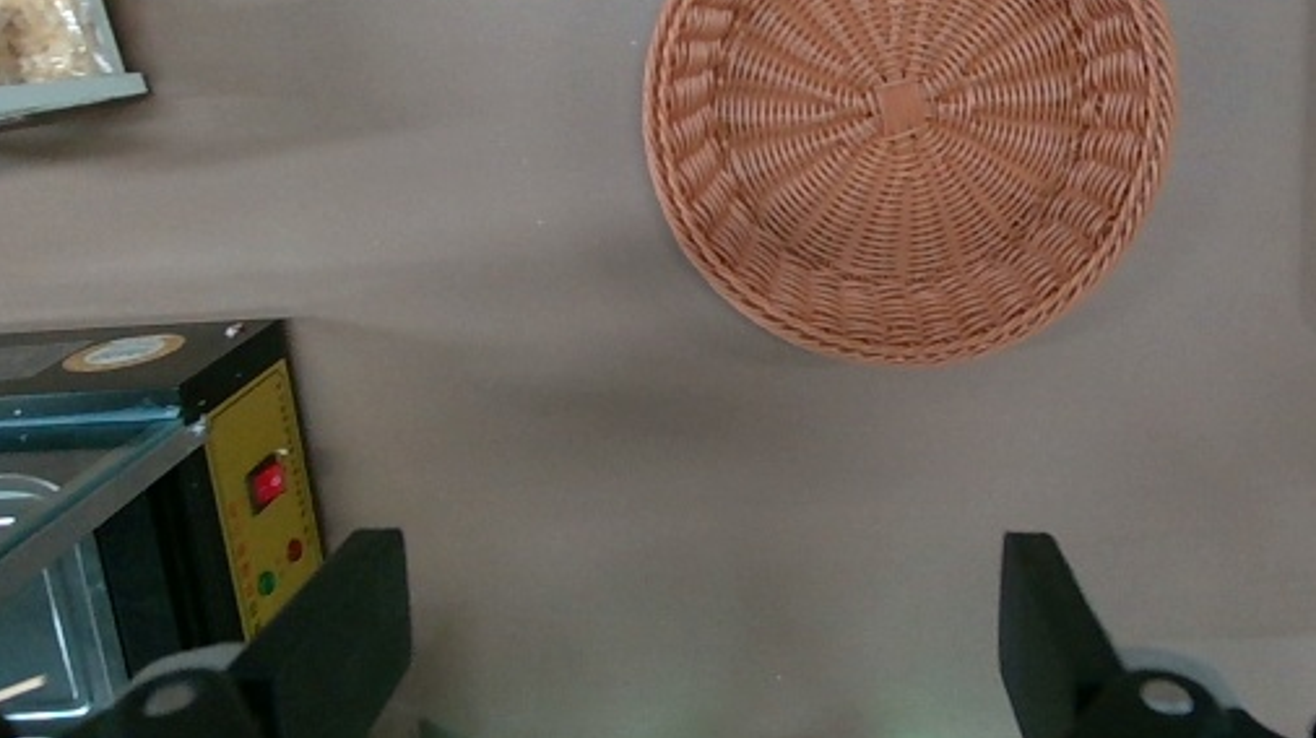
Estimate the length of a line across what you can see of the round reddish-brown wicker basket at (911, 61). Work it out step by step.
Physical size ≈ 28.7 cm
Edge pixels: (646, 98), (1174, 98)
Size in pixels = 1174 - 646 = 528 px
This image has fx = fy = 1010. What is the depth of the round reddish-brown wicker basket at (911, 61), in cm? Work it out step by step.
Distance = focal length · physical size / size in pixels = 1010 · 28.7 / 528 = 54.9 cm
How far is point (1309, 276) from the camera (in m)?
0.63
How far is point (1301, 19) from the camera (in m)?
0.59
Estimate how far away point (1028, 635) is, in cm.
12.8
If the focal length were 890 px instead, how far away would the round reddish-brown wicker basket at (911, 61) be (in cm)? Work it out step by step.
Distance = focal length · physical size / size in pixels = 890 · 28.7 / 528 = 48.4 cm
